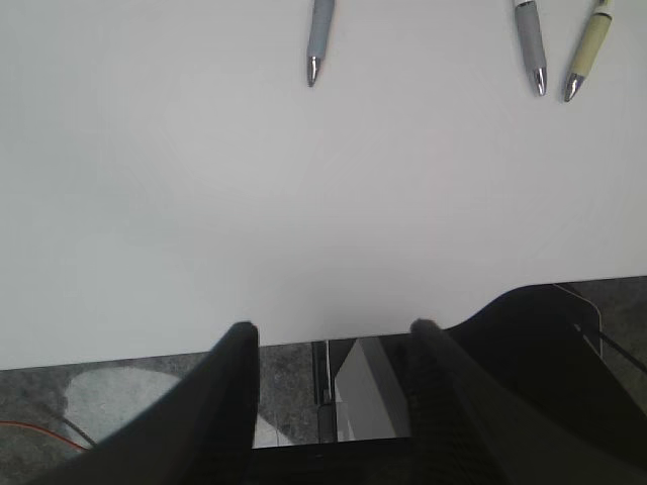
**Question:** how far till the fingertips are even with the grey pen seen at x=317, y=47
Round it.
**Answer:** 0.21 m

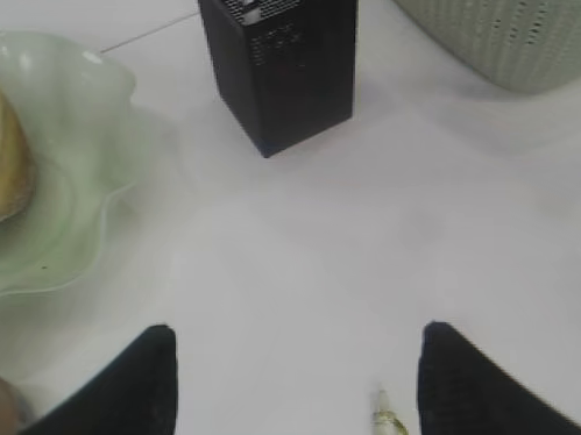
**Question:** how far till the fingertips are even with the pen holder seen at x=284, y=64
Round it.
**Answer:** 0.23 m

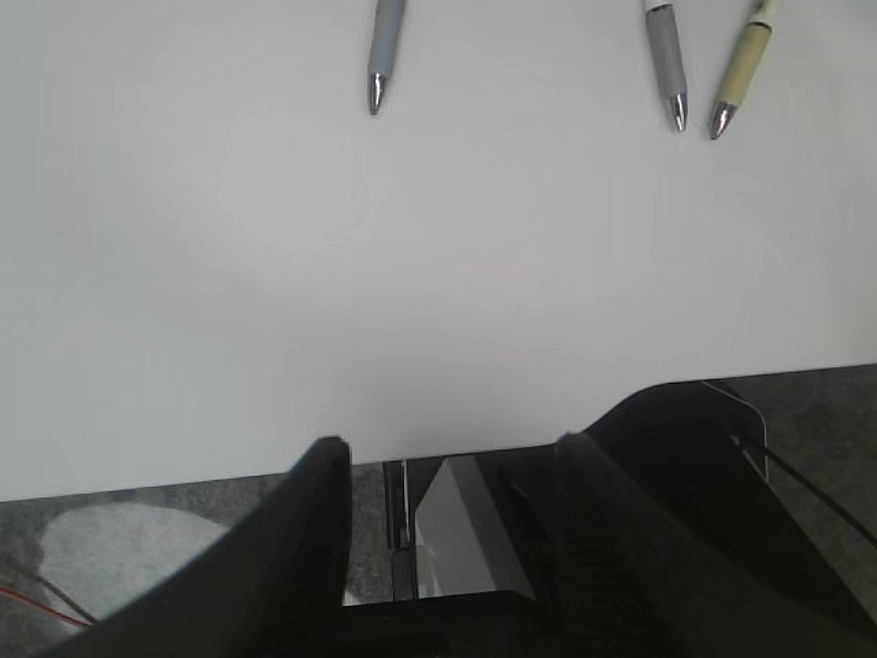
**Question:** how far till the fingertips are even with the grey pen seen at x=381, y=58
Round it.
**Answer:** 0.21 m

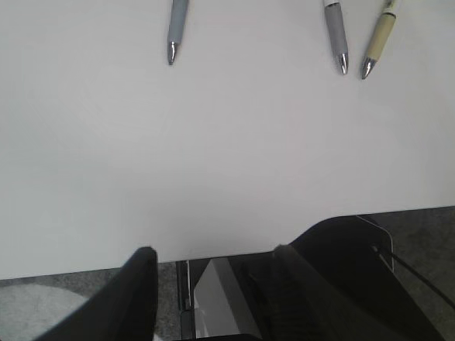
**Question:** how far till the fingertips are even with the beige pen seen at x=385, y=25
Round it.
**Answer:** 0.23 m

